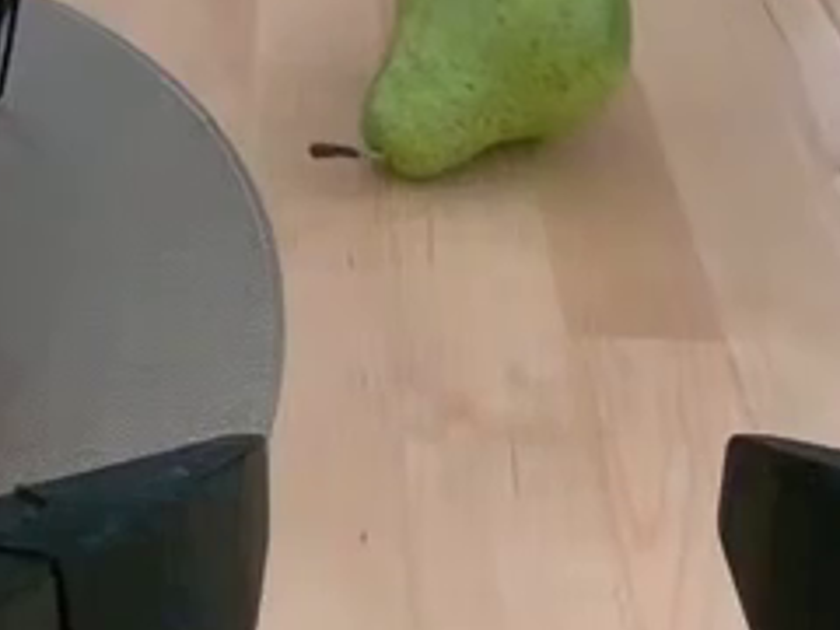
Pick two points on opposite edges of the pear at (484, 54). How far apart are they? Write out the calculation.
Physical span ≈ 7.4 cm
Opposite edges: (393, 11), (601, 111)
Span in pixels = √((601 - 393)² + (111 - 11)²) = 231 px
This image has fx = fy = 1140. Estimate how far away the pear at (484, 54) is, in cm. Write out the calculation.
Distance from the camera = focal length · physical span / span in pixels = 1140 · 7.4 / 231 = 36.5 cm
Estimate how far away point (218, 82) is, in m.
0.404
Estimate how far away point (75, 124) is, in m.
0.370
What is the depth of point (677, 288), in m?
0.344
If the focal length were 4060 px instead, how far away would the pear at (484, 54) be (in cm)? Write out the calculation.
Distance from the camera = focal length · physical span / span in pixels = 4060 · 7.4 / 231 = 130.1 cm
